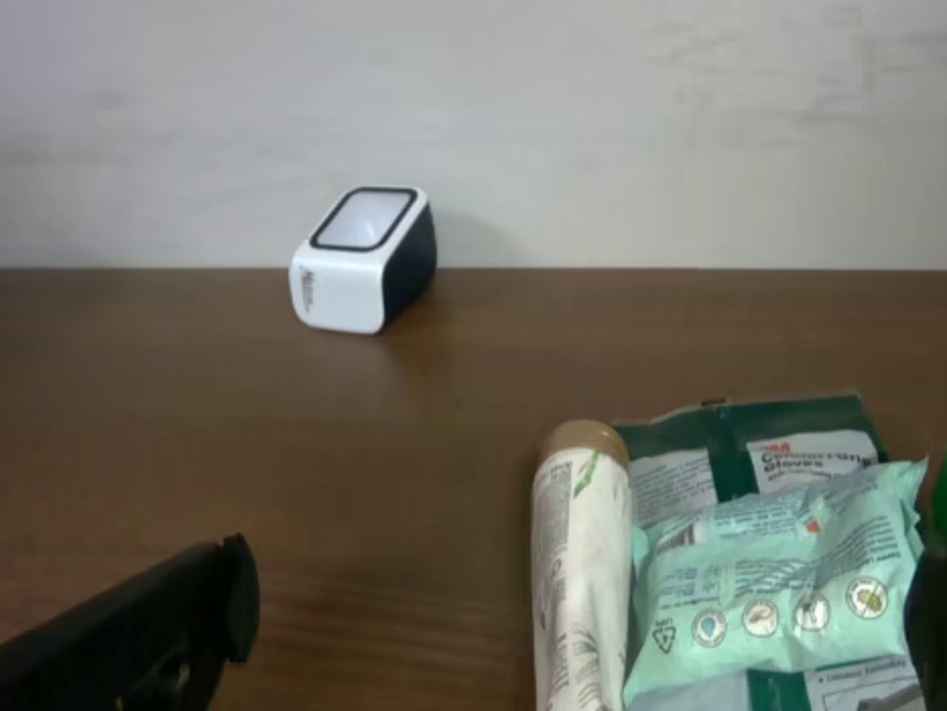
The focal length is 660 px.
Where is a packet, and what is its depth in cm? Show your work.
Pixel: (775, 575)
Opposite edges: (636, 604), (916, 555)
Apparent span = √((916 - 636)² + (604 - 555)²) = 284 px
True span ≈ 10.4 cm
Distance = focal length · true span / apparent span = 660 · 10.4 / 284 = 24.2 cm
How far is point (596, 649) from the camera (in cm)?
22.4
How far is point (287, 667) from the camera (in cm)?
27.7
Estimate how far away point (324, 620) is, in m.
0.30
